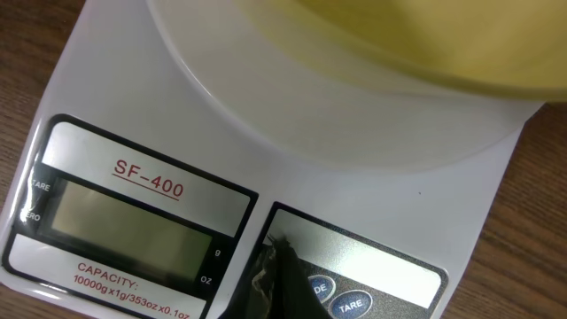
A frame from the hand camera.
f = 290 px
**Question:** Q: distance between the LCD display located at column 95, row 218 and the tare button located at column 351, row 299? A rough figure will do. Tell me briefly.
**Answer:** I'd say 9cm.

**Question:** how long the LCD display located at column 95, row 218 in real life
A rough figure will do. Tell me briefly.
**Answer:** It's 5cm long.

